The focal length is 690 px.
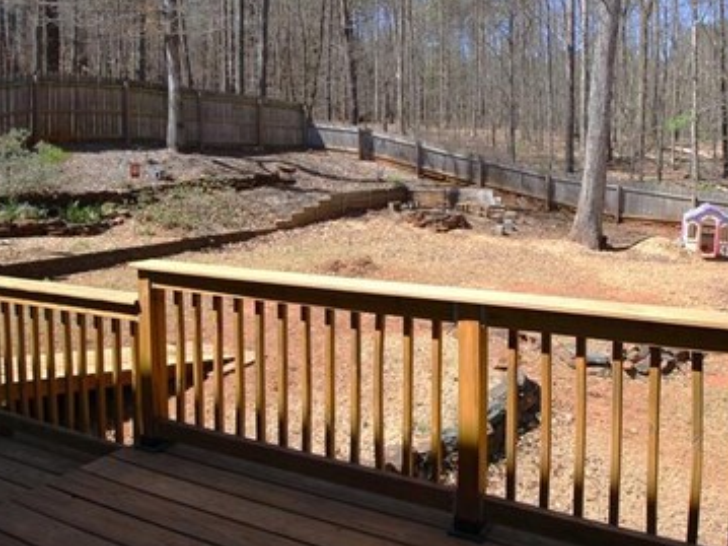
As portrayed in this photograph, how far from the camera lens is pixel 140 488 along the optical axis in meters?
3.13

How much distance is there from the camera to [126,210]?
39.8ft

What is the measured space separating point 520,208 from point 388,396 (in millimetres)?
13035

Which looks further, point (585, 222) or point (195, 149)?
point (195, 149)

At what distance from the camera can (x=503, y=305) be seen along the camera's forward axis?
246cm

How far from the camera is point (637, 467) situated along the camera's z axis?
514cm

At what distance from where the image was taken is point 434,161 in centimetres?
2008

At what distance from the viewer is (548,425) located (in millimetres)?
2467

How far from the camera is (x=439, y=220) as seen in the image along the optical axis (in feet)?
46.5

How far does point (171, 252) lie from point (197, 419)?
23.4 feet

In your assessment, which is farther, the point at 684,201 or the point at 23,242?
the point at 684,201

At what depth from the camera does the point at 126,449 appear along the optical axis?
3.61 meters

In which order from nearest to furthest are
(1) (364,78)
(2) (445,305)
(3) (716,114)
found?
(2) (445,305), (3) (716,114), (1) (364,78)

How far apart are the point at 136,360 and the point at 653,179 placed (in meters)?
22.4

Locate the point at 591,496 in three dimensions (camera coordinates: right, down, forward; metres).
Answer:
(1.61, 1.57, 4.85)

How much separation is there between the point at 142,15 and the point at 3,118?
346cm

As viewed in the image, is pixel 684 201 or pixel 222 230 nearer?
pixel 222 230

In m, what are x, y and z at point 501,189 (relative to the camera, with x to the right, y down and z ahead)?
(4.02, -2.41, 19.59)

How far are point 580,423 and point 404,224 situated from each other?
11.8 meters

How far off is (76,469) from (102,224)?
27.5 ft

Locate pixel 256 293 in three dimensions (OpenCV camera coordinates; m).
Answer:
(-0.45, 0.08, 3.10)

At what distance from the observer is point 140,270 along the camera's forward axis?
11.3ft

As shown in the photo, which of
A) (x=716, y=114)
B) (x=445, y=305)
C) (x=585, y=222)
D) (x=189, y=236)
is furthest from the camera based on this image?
(x=716, y=114)
